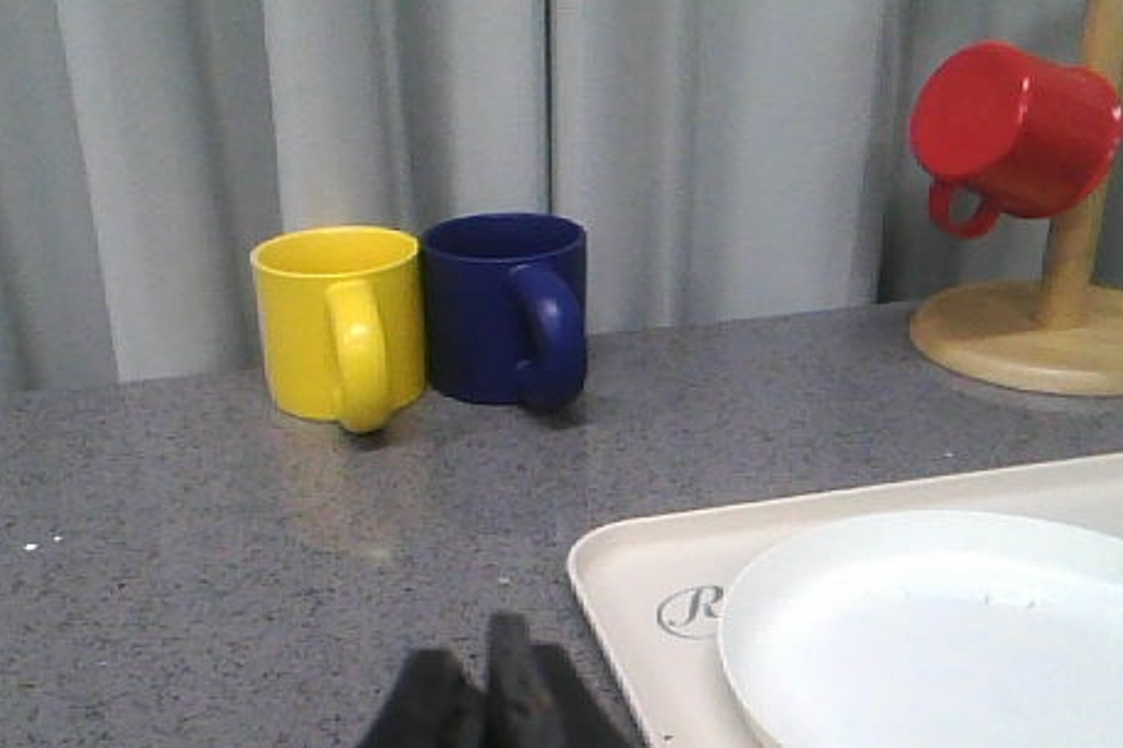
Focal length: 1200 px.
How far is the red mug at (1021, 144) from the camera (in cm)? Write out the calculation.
True size ~ 8.8 cm
Edge pixels: (995, 41), (1040, 217)
Apparent size = sqrt((1040 - 995)**2 + (217 - 41)**2) = 182 px
Distance = focal length * true size / apparent size = 1200 * 8.8 / 182 = 58.0 cm
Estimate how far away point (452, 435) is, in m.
0.608
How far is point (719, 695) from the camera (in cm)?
41.2
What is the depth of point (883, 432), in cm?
58.6
